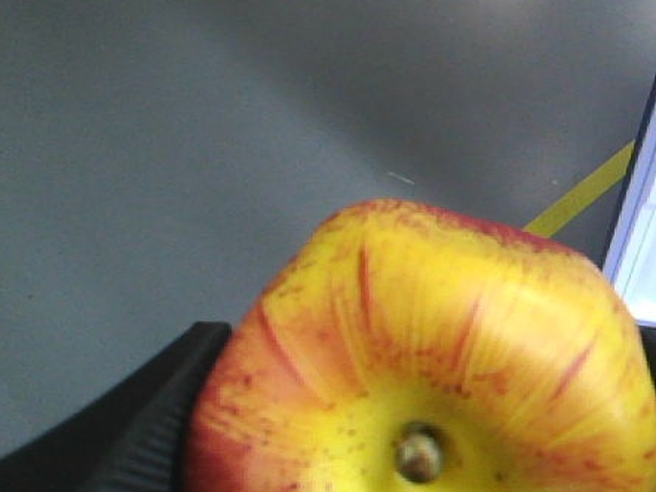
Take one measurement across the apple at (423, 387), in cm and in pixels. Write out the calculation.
Actual size ≈ 6.0 cm
Edges: (205, 387), (653, 387)
Apparent size = 653 - 205 = 448 px
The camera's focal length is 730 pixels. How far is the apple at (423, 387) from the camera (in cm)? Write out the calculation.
Distance = focal length · actual size / apparent size = 730 · 6.0 / 448 = 9.8 cm
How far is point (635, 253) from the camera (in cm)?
113.7
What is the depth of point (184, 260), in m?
1.443
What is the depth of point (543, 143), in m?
1.696
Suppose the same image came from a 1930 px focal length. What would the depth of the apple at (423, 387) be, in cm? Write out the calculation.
Distance = focal length · actual size / apparent size = 1930 · 6.0 / 448 = 25.8 cm
